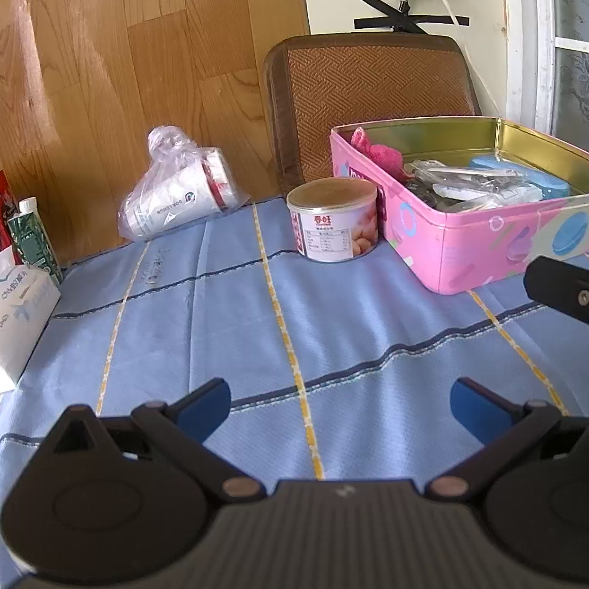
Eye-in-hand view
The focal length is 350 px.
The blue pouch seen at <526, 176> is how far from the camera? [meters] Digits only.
0.358
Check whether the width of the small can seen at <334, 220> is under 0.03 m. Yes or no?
no
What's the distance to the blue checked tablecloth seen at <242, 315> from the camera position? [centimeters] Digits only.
27.4
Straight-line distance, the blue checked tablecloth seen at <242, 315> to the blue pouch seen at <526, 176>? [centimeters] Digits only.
34.5
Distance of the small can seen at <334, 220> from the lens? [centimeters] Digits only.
29.4
